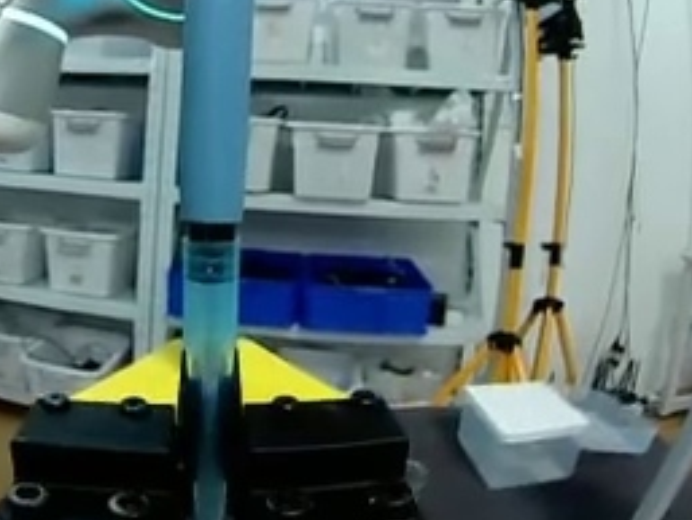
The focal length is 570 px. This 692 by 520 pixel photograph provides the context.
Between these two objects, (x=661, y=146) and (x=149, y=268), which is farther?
(x=661, y=146)

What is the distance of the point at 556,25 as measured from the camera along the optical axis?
1837mm

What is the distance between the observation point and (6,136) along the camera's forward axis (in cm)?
27.8

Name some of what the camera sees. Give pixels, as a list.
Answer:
- test tube (205,440)

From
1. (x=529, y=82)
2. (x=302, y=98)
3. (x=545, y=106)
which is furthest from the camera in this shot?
(x=545, y=106)

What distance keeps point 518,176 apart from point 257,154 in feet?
2.732

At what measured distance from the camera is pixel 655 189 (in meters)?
2.466

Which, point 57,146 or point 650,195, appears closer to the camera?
point 57,146

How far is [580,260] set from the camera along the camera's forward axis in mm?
2462

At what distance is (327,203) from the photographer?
1768 millimetres

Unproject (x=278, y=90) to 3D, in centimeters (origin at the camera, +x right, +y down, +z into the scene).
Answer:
(-25.4, -65.6, 212.4)

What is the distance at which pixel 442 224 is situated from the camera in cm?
238.6

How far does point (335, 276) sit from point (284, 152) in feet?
1.838

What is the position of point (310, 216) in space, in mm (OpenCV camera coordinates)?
(-145, -179, 2354)

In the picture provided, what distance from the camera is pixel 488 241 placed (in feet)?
7.646

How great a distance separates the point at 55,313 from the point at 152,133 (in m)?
0.902

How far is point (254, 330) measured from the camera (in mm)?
1810

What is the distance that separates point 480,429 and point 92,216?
2.015 metres
